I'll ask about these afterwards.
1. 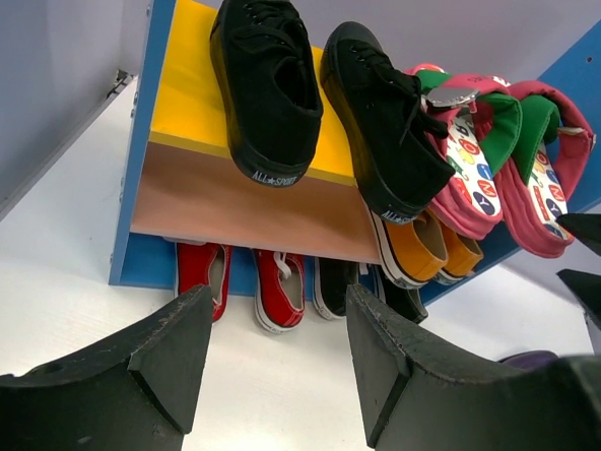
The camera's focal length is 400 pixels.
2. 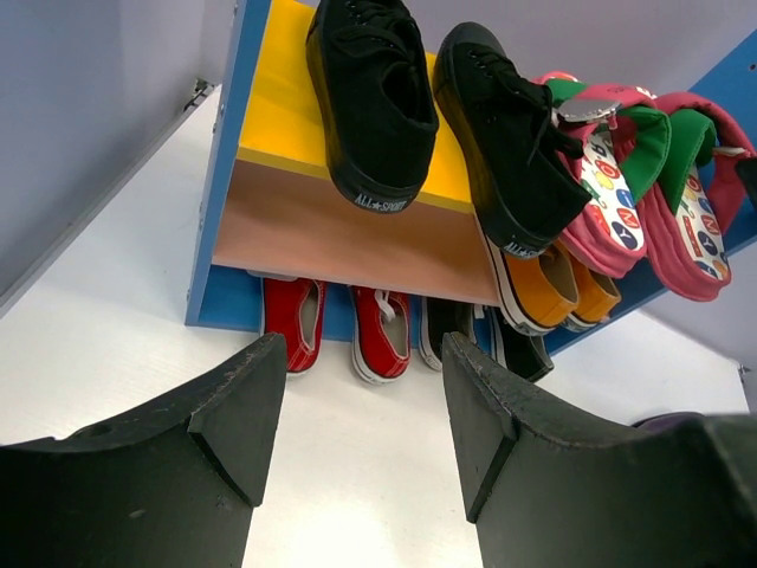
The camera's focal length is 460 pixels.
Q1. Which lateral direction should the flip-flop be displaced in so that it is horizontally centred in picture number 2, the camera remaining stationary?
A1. left

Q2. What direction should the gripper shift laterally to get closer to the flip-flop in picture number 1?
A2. right

